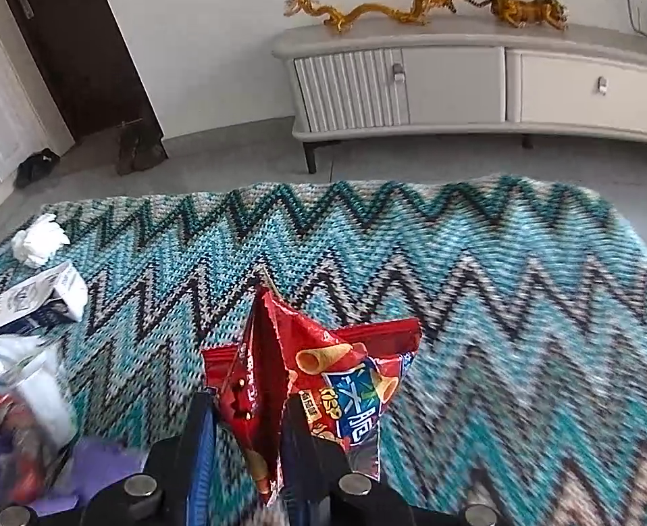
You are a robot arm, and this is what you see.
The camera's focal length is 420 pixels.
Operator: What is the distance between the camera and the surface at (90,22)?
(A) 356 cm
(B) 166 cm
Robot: B
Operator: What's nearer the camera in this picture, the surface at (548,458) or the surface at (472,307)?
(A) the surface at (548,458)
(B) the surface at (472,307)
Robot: A
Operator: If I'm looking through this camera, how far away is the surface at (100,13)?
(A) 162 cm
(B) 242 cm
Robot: A
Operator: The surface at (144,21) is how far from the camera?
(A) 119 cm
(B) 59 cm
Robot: A
